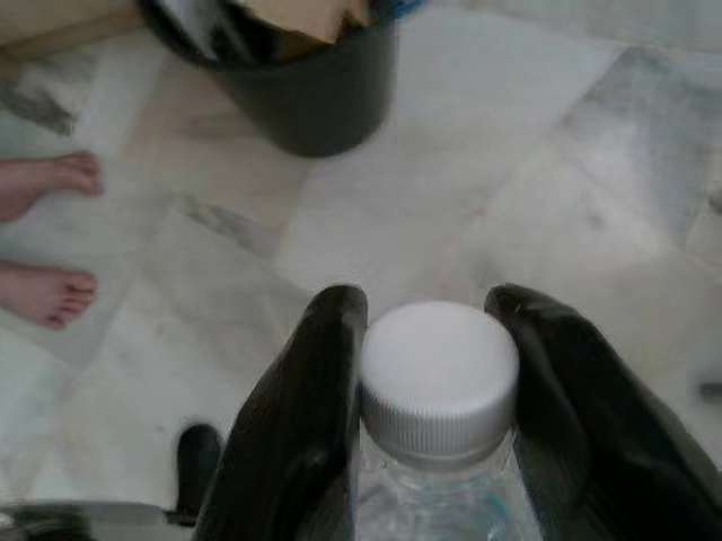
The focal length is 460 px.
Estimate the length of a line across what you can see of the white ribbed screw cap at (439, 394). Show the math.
Actual size ≈ 3.0 cm
Opposite edges: (439, 301), (439, 471)
Size in pixels = 471 - 301 = 170 px
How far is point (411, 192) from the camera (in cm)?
70.0
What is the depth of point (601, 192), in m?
0.669
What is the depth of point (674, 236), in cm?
65.2
